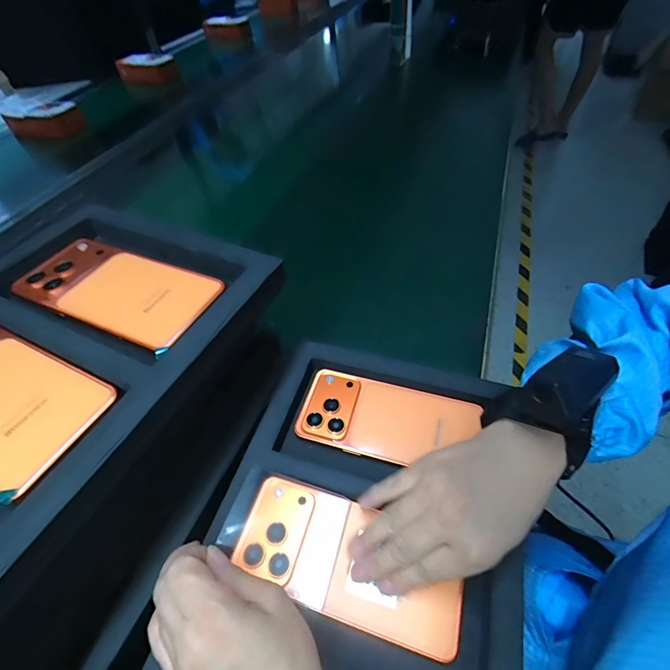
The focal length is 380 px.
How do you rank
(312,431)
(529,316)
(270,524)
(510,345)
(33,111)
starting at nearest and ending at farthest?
1. (270,524)
2. (312,431)
3. (33,111)
4. (510,345)
5. (529,316)

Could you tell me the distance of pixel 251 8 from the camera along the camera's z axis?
1.73m

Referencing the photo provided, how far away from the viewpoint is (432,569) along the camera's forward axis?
24.0cm

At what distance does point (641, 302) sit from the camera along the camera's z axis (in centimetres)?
30.3

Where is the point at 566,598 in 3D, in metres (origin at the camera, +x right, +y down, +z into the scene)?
(0.211, 0.240, 0.342)

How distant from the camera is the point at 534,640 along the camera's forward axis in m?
0.34

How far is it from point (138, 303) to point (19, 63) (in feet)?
5.44

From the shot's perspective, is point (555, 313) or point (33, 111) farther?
point (555, 313)

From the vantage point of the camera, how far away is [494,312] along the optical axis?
1430 mm

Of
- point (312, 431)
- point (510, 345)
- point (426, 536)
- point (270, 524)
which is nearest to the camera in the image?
point (426, 536)

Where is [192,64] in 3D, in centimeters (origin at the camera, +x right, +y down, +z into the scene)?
(-61.5, -116.5, 161.7)

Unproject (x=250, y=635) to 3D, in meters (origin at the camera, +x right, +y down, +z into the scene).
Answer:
(-0.044, 0.158, 0.197)

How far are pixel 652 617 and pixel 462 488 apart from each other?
0.387ft

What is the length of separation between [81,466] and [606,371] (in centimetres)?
31.8

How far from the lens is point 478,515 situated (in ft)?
0.76

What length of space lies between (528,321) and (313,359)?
136.7 centimetres

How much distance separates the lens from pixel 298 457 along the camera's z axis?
1.037ft

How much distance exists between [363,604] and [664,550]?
0.19 meters

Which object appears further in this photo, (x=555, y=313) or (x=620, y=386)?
(x=555, y=313)

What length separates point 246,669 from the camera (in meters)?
0.19

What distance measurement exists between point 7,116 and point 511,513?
1362 millimetres

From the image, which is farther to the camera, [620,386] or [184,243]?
[184,243]

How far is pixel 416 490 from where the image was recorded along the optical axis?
252 mm
